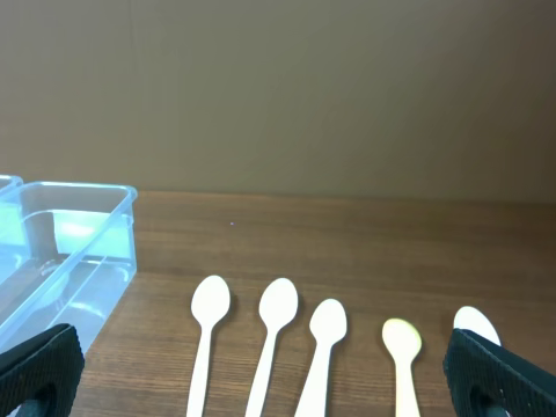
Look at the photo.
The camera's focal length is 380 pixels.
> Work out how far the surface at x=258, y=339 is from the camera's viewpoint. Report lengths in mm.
Roughly 342 mm.
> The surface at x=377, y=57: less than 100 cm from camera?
Yes
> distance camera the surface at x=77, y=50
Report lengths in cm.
Its depth is about 53.4 cm.
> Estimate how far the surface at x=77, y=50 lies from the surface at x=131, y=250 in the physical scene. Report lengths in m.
Straight line: 0.335 m.
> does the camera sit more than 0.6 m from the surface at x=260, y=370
No
